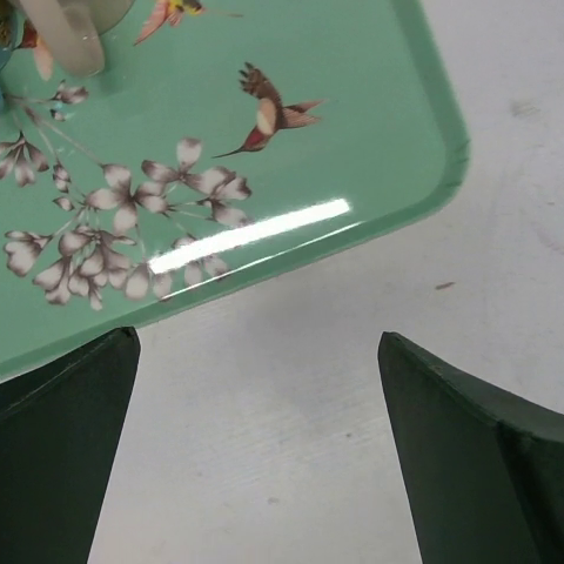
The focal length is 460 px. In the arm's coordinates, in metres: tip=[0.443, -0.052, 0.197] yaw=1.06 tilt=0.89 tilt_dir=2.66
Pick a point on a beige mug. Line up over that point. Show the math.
Beige mug: pixel (68, 24)
Where the gripper would land: (276, 312)
Gap right in the image ≈ -0.109 m
Gap up in the image ≈ 0.158 m
Image right, in the arm's axes = (cos(yaw), sin(yaw)) = (cos(1.06), sin(1.06)) = (0.489, 0.872)
Image up, in the arm's axes = (-sin(yaw), cos(yaw)) = (-0.872, 0.489)
Move = gap right · image right + gap up · image up = -0.109 · (0.489, 0.872) + 0.158 · (-0.872, 0.489) = (-0.191, -0.018) m
New position = tip + move = (0.443, -0.052) + (-0.191, -0.018) = (0.252, -0.070) m
Length of the move = √((-0.191)² + (-0.018)²) = 0.192 m
Lined up to begin with (within 0.02 m)? 0.192 ≥ 0.02, so no
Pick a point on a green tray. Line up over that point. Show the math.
Green tray: pixel (380, 159)
Where the gripper would land: (276, 312)
Gap right in the image ≈ 0.070 m
Gap up in the image ≈ 0.104 m
Image right, in the arm's axes = (cos(yaw), sin(yaw)) = (cos(1.06), sin(1.06)) = (0.489, 0.872)
Image up, in the arm's axes = (-sin(yaw), cos(yaw)) = (-0.872, 0.489)
Move = gap right · image right + gap up · image up = 0.070 · (0.489, 0.872) + 0.104 · (-0.872, 0.489) = (-0.056, 0.112) m
New position = tip + move = (0.443, -0.052) + (-0.056, 0.112) = (0.387, 0.060) m
Length of the move = √((-0.056)² + 0.112²) = 0.125 m
Lined up to begin with (within 0.02 m)? 0.125 ≥ 0.02, so no
